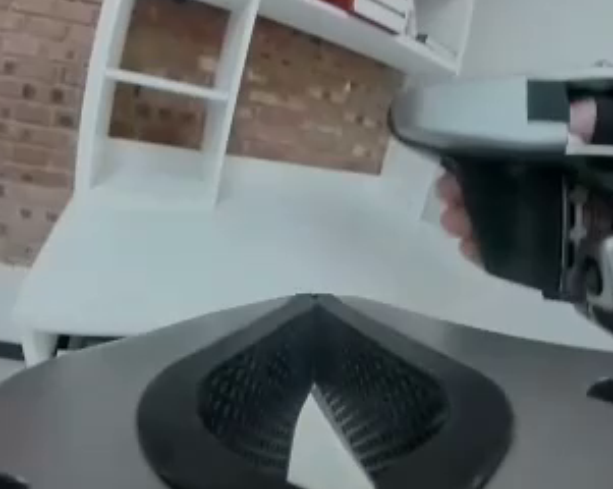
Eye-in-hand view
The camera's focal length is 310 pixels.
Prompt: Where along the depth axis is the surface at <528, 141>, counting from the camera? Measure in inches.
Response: About 3.9 inches.

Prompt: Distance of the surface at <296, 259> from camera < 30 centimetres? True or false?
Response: false

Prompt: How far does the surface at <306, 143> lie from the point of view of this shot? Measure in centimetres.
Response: Roughly 105.6 centimetres.

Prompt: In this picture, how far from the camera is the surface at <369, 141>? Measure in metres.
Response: 1.177 metres from the camera.

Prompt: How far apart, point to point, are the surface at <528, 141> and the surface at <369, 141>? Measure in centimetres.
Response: roughly 115.4 centimetres

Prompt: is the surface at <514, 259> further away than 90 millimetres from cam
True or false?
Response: true

